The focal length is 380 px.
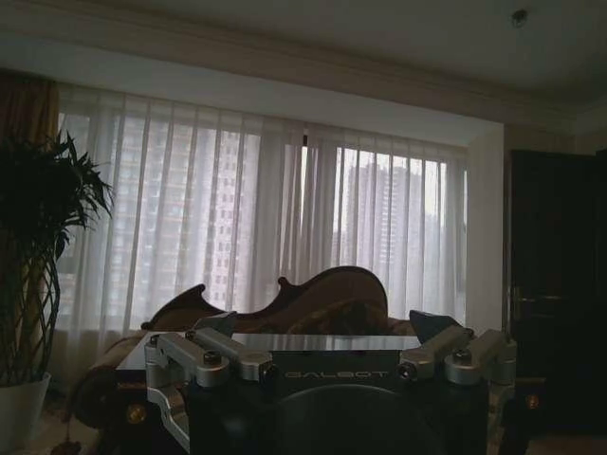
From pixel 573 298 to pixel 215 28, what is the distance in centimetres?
300.6

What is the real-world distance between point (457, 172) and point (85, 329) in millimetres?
3581

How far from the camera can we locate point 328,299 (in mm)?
2603

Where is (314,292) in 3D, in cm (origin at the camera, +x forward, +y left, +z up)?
(262.8, -4.8, -42.1)

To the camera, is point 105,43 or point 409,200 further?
point 409,200

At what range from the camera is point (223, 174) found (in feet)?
10.240

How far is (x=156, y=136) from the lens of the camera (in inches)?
118.01

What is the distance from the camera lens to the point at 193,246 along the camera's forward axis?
9.901ft

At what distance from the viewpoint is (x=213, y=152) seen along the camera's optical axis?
3.111m

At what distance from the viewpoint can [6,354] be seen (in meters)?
2.067

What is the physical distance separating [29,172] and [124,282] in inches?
44.81

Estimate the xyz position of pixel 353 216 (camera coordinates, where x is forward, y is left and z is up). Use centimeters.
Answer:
(342.6, -41.8, 14.4)

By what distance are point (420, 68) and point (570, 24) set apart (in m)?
0.856

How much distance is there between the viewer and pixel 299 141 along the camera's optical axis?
10.922ft

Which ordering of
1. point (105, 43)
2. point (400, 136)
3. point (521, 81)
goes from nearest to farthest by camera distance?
1. point (105, 43)
2. point (521, 81)
3. point (400, 136)

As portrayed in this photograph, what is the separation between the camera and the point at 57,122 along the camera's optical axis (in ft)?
9.004

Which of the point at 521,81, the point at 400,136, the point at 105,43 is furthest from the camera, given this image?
the point at 400,136

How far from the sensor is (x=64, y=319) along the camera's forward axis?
2.757 m

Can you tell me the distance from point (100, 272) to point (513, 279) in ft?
9.991

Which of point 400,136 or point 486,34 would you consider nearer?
point 486,34

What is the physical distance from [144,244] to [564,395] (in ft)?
10.688

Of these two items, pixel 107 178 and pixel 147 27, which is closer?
pixel 147 27

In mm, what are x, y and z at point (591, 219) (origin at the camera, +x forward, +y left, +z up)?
(2695, -2050, 93)
